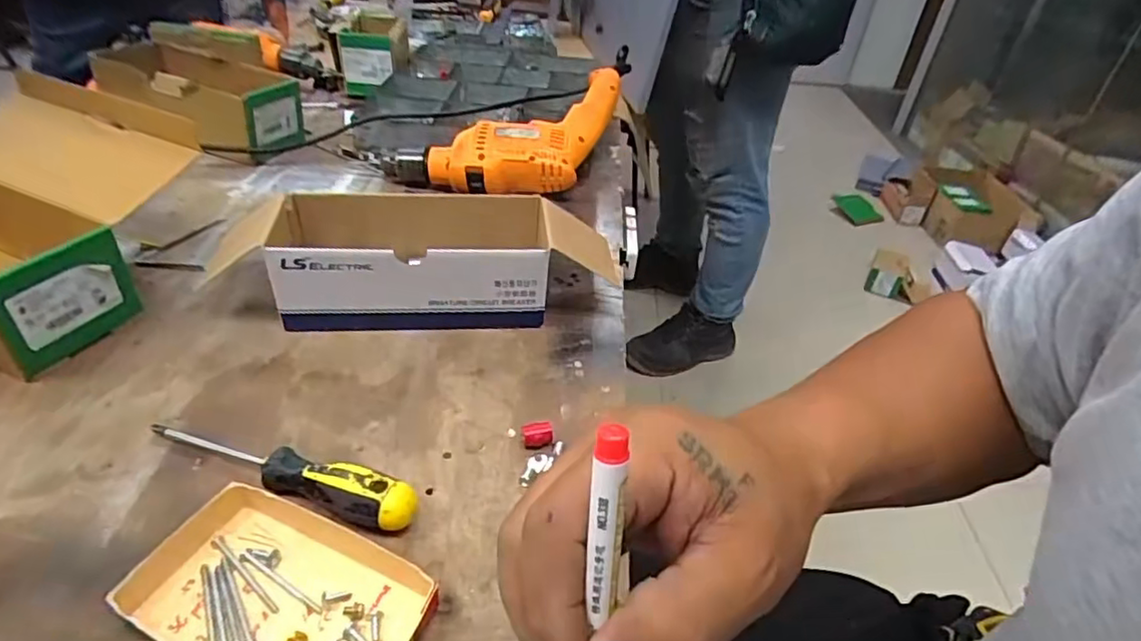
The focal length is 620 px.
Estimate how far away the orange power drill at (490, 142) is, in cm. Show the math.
Edges: (387, 175), (630, 64)
True size parallel to the image plane ~ 32.5 cm
Size in the image = sqrt((630 - 387)**2 + (175 - 64)**2) = 267 px
Distance from the camera = focal length * true size / size in the image = 620 * 32.5 / 267 = 75.5 cm
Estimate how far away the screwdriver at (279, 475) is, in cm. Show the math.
Edges: (151, 426), (415, 514)
True size parallel to the image plane ~ 17.8 cm
Size in the image = sqrt((415 - 151)**2 + (514 - 426)**2) = 278 px
Distance from the camera = focal length * true size / size in the image = 620 * 17.8 / 278 = 39.7 cm
